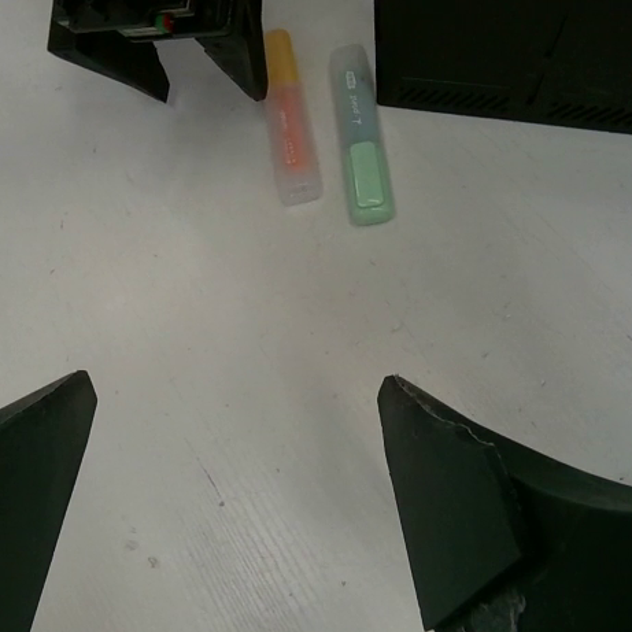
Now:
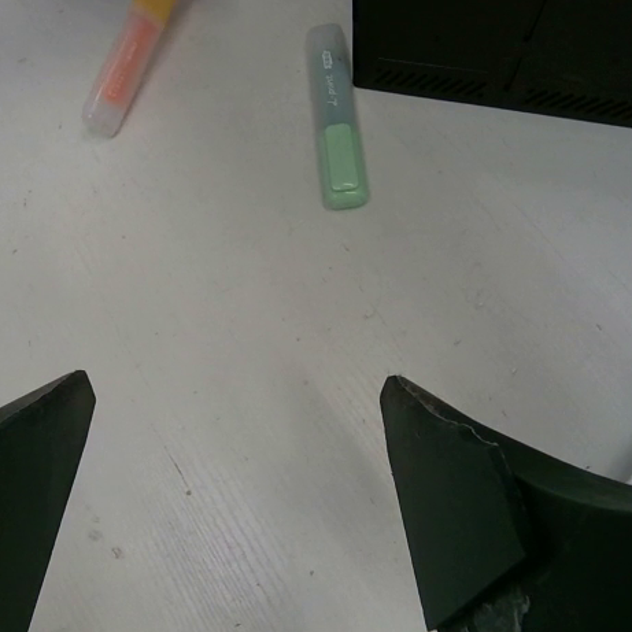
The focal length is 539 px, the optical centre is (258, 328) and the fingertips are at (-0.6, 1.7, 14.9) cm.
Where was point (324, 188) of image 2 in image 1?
[350, 205]
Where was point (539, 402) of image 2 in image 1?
[570, 413]
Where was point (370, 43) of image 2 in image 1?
[393, 62]
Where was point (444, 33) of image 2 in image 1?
[466, 52]
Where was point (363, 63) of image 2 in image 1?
[387, 82]
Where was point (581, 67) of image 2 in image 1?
[605, 81]
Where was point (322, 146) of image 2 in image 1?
[348, 163]
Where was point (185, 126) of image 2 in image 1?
[214, 148]
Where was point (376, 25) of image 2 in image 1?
[398, 46]
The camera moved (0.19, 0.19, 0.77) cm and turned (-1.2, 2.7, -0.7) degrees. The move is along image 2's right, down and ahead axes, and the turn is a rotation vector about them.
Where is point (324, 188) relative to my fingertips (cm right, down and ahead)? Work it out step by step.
In image 1: (350, 205)
Lens distortion: small
Corrected for the turn = (350, 205) rotated by (1.2, -2.7, 0.7) degrees = (326, 195)
Parallax in y = 195 - 188 = 7 px, too small to triangulate
Depth by eye ≈ 30.5 cm
Right of the camera = (x - centre x) × depth / focal length = (324 - 258) × 30.5 / 539 = 3.7 cm
Down from the camera = (y - centre y) × depth / focal length = (188 - 328) × 30.5 / 539 = -7.9 cm
From the fingertips = (right, down, depth) - fingertips = (3.7, -7.9, 30.5) - (-0.6, 1.7, 14.9) = (4.3, -9.6, 15.6) cm
Between the fingers? no
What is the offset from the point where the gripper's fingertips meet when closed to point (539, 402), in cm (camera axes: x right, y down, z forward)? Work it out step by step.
In image 1: (570, 413)
Lens distortion: small
Corrected for the turn = (570, 413) rotated by (1.2, -2.7, 0.7) degrees = (535, 403)
Parallax in x = 535 - 539 = -4 px, too small to triangulate
Depth by eye ≈ 26.1 cm
Right of the camera ≈ 13.8 cm
Down from the camera ≈ 3.6 cm
From the fingertips = (right, down, depth) - fingertips = (13.8, 3.6, 26.1) - (-0.6, 1.7, 14.9) = (14.4, 1.9, 11.2) cm
Between the fingers? no
